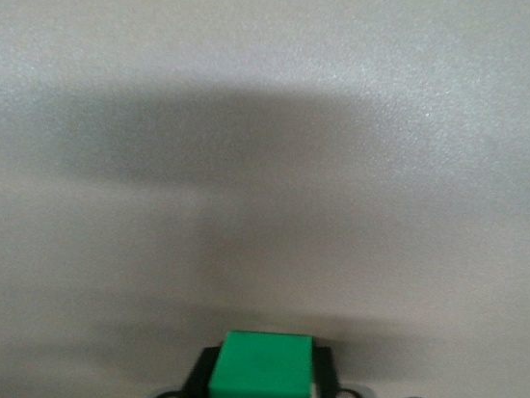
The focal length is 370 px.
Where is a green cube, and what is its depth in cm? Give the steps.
Location: (260, 388)
Opposite edges: (209, 395), (310, 395)
Size in pixels = 310 - 209 = 101 px
Actual size ~ 3.4 cm
Distance from the camera = focal length * actual size / size in pixels = 370 * 3.4 / 101 = 12.5 cm
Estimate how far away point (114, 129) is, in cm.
13.7
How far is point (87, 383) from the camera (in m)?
0.171
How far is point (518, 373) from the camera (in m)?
0.161
